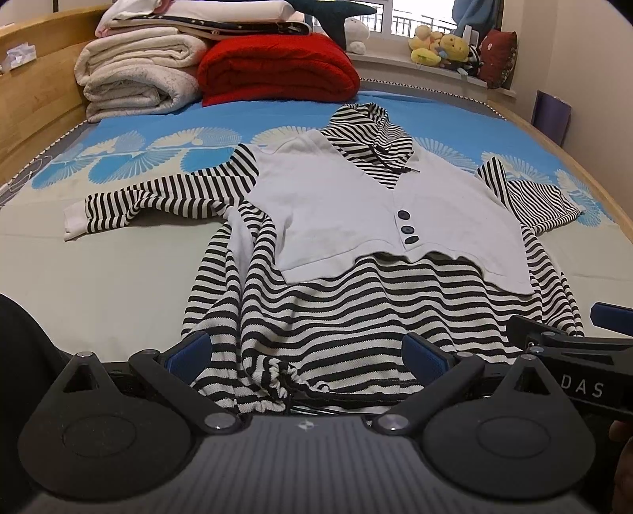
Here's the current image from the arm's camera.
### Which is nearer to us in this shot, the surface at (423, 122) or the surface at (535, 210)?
The surface at (535, 210), it seems.

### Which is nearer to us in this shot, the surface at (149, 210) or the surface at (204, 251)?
The surface at (204, 251), it seems.

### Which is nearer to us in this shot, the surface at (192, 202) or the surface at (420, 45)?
The surface at (192, 202), it seems.

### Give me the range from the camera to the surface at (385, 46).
Maybe 128.3 cm.

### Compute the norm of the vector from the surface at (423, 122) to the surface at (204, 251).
Just about 81.1 cm.

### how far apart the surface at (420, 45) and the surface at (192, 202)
Straight line: 156.0 cm.

